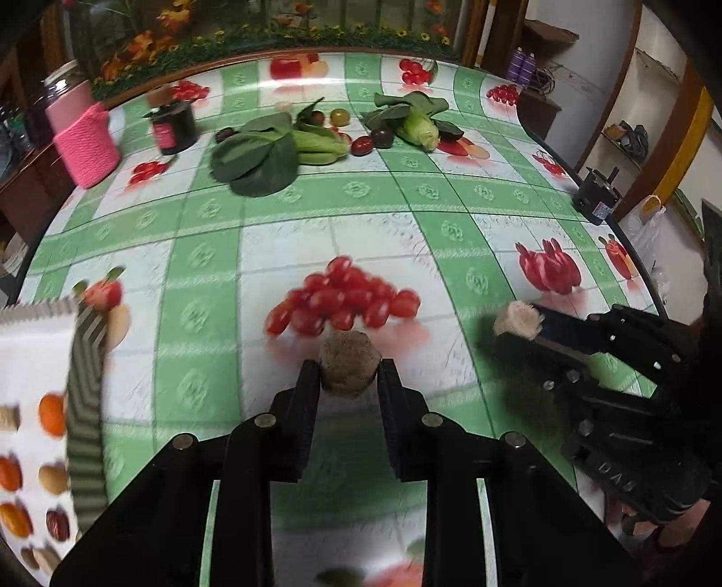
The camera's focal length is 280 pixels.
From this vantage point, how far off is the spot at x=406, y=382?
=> approx. 5.8 in
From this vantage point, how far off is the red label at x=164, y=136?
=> approx. 9.3 in
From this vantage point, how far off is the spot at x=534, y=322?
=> approx. 5.0 in
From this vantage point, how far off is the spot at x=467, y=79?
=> approx. 13.7 in
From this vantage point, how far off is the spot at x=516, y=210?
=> approx. 9.5 in
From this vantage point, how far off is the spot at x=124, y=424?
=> approx. 4.5 in
